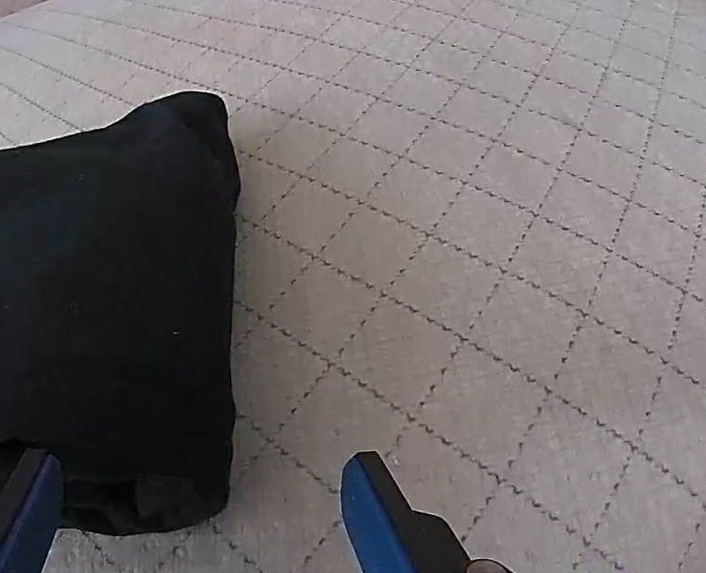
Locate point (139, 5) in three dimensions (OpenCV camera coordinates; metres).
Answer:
(-0.167, -0.243, 0.419)

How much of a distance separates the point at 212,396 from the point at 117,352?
0.101ft

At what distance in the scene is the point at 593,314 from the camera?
7.62 inches

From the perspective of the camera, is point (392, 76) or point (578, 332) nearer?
point (578, 332)

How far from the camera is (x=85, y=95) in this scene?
0.339 m

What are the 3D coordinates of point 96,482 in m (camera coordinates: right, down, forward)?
(-0.069, 0.055, 0.139)

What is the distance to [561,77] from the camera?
0.284 m

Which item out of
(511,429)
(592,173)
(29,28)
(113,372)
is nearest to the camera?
(113,372)

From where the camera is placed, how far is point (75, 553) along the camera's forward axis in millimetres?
157

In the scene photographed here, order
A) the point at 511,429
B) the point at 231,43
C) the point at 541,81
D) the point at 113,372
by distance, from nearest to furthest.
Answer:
the point at 113,372 < the point at 511,429 < the point at 541,81 < the point at 231,43

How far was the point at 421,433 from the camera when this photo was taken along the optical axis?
0.174 meters

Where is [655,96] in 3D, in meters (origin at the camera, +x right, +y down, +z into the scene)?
(0.173, -0.102, 0.271)

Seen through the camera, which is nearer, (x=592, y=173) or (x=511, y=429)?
(x=511, y=429)

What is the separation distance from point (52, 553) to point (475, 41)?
1.086 feet

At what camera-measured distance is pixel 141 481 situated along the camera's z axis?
0.465 ft

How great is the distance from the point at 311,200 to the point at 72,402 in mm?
139

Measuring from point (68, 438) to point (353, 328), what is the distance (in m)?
0.104

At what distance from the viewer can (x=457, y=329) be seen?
196 mm

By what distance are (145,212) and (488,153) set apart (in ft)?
0.503

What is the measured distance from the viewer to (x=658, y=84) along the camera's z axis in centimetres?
27.7

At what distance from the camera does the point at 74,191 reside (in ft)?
0.619

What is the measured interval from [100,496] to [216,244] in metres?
0.093

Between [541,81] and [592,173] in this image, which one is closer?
[592,173]
